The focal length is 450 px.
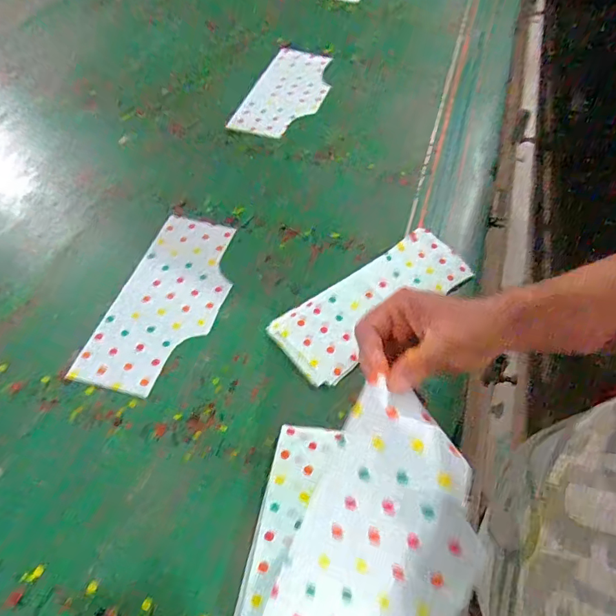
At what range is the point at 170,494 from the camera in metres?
0.51

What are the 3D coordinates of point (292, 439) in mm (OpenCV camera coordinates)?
(-15, 152, 512)

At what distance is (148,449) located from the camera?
530 mm

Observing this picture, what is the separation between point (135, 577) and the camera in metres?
0.46

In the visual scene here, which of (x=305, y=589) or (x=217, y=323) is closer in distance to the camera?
(x=305, y=589)

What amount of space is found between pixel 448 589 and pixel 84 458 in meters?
0.41

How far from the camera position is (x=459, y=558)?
1.029ft

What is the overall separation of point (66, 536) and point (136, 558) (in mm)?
71

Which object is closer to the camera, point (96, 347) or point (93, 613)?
point (93, 613)

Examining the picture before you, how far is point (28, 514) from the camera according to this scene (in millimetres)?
483

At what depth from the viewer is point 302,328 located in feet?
1.98

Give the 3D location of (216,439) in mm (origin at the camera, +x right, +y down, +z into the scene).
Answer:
(-103, 156, 536)

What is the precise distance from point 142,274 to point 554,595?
24.30 inches

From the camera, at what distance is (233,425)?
0.54 meters

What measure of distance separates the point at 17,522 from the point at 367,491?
0.36m

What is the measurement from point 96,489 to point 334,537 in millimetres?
284

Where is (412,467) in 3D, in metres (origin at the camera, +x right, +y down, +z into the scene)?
(0.081, 0.123, 0.331)

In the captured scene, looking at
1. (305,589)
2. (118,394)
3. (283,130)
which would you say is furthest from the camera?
(283,130)

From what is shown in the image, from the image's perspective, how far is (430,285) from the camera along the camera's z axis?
639mm

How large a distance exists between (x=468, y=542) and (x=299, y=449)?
0.752 feet

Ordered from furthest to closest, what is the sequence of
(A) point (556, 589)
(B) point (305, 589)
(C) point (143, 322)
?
1. (C) point (143, 322)
2. (B) point (305, 589)
3. (A) point (556, 589)

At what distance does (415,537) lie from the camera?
0.33 meters

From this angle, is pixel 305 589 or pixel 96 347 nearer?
pixel 305 589
